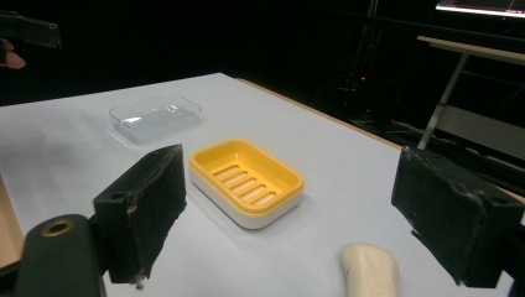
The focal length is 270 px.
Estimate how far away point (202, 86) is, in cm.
65.5
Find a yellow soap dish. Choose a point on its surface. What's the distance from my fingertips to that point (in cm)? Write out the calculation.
Where the fingertips would meet: at (283, 169), depth ≈ 11.2 cm
Yellow soap dish: at (251, 186), depth ≈ 33.3 cm
Ahead = object depth - fingertip depth = 33.3 - 11.2 = 22.1 cm
Right of the fingertips ≈ -2.1 cm
Down from the fingertips ≈ 3.8 cm
Distance = √(ahead² + right² + down²) = √(22.1² + (-2.1)² + 3.8²) = 22.5 cm
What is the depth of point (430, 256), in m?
0.285
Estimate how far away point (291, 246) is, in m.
0.276
